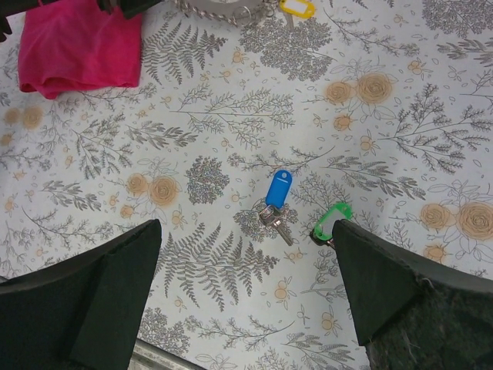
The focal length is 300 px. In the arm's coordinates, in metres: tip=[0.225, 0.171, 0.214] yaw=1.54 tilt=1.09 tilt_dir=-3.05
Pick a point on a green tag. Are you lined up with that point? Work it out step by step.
Green tag: at (341, 211)
Spot straight below the gripper: (292, 240)
Gap right in the image ≈ 0.057 m
Gap up in the image ≈ 0.031 m
Image right, in the arm's axes = (cos(yaw), sin(yaw)) = (cos(1.54), sin(1.54)) = (0.031, 1.000)
Image up, in the arm's axes = (-sin(yaw), cos(yaw)) = (-1.000, 0.031)
Move = gap right × image right + gap up × image up = 0.057 × (0.031, 1.000) + 0.031 × (-1.000, 0.031) = (-0.029, 0.058) m
Goal = tip + move = (0.225, 0.171) + (-0.029, 0.058) = (0.196, 0.229) m
Distance to move = √((-0.029)² + 0.058²) = 0.065 m
Lined up (within 0.02 m)? 0.065 ≥ 0.02, so no
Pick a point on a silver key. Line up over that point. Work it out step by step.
Silver key: at (269, 215)
Spot straight below the gripper: (292, 240)
Gap right in the image ≈ -0.024 m
Gap up in the image ≈ 0.029 m
Image right, in the arm's axes = (cos(yaw), sin(yaw)) = (cos(1.54), sin(1.54)) = (0.031, 1.000)
Image up, in the arm's axes = (-sin(yaw), cos(yaw)) = (-1.000, 0.031)
Move = gap right × image right + gap up × image up = -0.024 × (0.031, 1.000) + 0.029 × (-1.000, 0.031) = (-0.030, -0.023) m
Goal = tip + move = (0.225, 0.171) + (-0.030, -0.023) = (0.195, 0.148) m
Distance to move = √((-0.030)² + (-0.023)²) = 0.038 m
Lined up already (within 0.02 m)? 0.038 ≥ 0.02, so no
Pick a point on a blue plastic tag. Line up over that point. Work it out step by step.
Blue plastic tag: at (283, 179)
Spot straight below the gripper: (292, 240)
Gap right in the image ≈ -0.006 m
Gap up in the image ≈ 0.069 m
Image right, in the arm's axes = (cos(yaw), sin(yaw)) = (cos(1.54), sin(1.54)) = (0.031, 1.000)
Image up, in the arm's axes = (-sin(yaw), cos(yaw)) = (-1.000, 0.031)
Move = gap right × image right + gap up × image up = -0.006 × (0.031, 1.000) + 0.069 × (-1.000, 0.031) = (-0.069, -0.004) m
Goal = tip + move = (0.225, 0.171) + (-0.069, -0.004) = (0.156, 0.167) m
Distance to move = √((-0.069)² + (-0.004)²) = 0.069 m
Lined up already (within 0.02 m)? 0.069 ≥ 0.02, so no
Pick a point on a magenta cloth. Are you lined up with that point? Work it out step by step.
Magenta cloth: at (78, 46)
Spot straight below the gripper: (292, 240)
Gap right in the image ≈ -0.292 m
Gap up in the image ≈ 0.276 m
Image right, in the arm's axes = (cos(yaw), sin(yaw)) = (cos(1.54), sin(1.54)) = (0.031, 1.000)
Image up, in the arm's axes = (-sin(yaw), cos(yaw)) = (-1.000, 0.031)
Move = gap right × image right + gap up × image up = -0.292 × (0.031, 1.000) + 0.276 × (-1.000, 0.031) = (-0.285, -0.283) m
Goal = tip + move = (0.225, 0.171) + (-0.285, -0.283) = (-0.060, -0.112) m
Distance to move = √((-0.285)² + (-0.283)²) = 0.402 m
Lined up (within 0.02 m)? 0.402 ≥ 0.02, so no
